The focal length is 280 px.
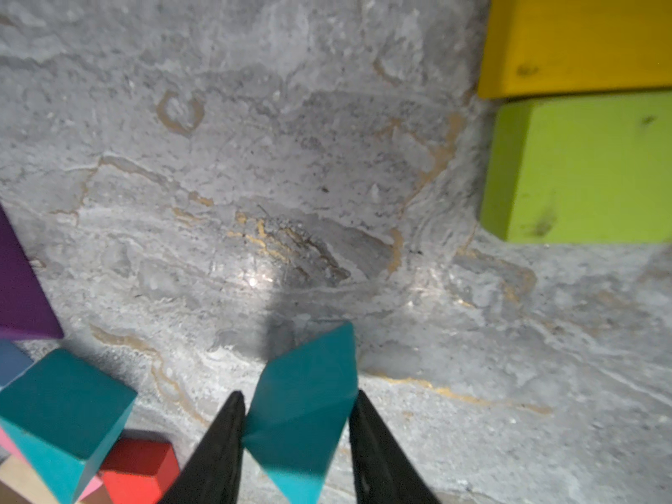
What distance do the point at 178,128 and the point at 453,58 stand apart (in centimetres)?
7.9

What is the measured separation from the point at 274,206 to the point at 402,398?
0.279 ft

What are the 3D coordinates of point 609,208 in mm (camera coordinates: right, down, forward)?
(65, -10, 77)

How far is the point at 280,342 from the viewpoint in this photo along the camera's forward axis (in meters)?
0.11

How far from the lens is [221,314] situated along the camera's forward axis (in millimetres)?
103

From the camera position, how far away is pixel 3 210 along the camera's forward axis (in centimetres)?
8.7

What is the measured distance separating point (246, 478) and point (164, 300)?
0.10m

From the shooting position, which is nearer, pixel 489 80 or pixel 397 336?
pixel 489 80

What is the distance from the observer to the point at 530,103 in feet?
0.23

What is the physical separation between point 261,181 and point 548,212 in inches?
3.02

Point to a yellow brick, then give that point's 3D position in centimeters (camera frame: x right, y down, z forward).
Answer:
(599,48), at (5.3, -3.9, 6.5)

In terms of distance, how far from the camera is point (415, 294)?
3.93 inches

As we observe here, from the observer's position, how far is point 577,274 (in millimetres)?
97

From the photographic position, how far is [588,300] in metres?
0.10

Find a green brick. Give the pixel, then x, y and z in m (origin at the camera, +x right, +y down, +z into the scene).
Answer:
[607, 170], at (0.061, -0.017, 0.073)

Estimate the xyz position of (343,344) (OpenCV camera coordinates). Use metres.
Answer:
(0.002, 0.028, 0.095)

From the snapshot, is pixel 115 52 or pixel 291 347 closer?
pixel 115 52

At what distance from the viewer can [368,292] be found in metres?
0.10
